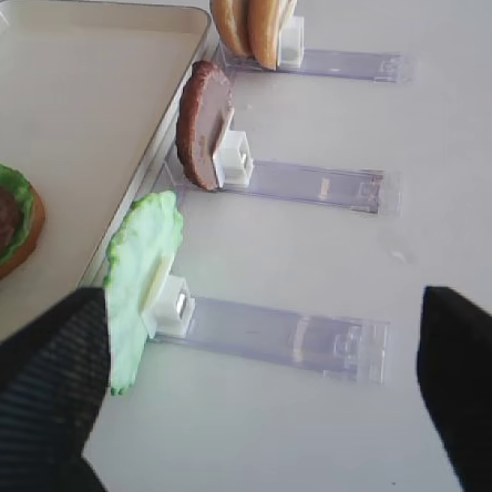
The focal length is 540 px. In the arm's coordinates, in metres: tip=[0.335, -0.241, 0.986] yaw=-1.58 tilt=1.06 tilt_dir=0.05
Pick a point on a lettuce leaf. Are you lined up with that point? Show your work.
Lettuce leaf: pixel (145, 267)
Where the gripper would land if lowered vertically: below the picture
Offset right in the picture ~ -0.081 m
Offset up in the picture ~ 0.108 m
Picture right, in the arm's axes = (cos(yaw), sin(yaw)) = (cos(-1.58), sin(-1.58)) = (-0.009, -1.000)
Picture up, in the arm's axes = (-sin(yaw), cos(yaw)) = (1.000, -0.009)
Move = offset right * picture right + offset up * picture up = -0.081 * (-0.009, -1.000) + 0.108 * (1.000, -0.009) = (0.109, 0.080) m
New position = tip + move = (0.335, -0.241) + (0.109, 0.080) = (0.444, -0.161) m
Length of the move = sqrt(0.109**2 + 0.080**2) = 0.135 m
Lined up (within 0.02 m)? 0.135 >= 0.02, so no
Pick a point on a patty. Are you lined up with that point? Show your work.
Patty: pixel (204, 123)
Where the gripper would land if lowered vertically: below the picture
Offset right in the picture ~ -0.054 m
Offset up in the picture ~ 0.219 m
Picture right, in the arm's axes = (cos(yaw), sin(yaw)) = (cos(-1.58), sin(-1.58)) = (-0.009, -1.000)
Picture up, in the arm's axes = (-sin(yaw), cos(yaw)) = (1.000, -0.009)
Move = offset right * picture right + offset up * picture up = -0.054 * (-0.009, -1.000) + 0.219 * (1.000, -0.009) = (0.219, 0.052) m
New position = tip + move = (0.335, -0.241) + (0.219, 0.052) = (0.554, -0.189) m
Length of the move = sqrt(0.219**2 + 0.052**2) = 0.225 m
Lined up (within 0.02 m)? 0.225 >= 0.02, so no
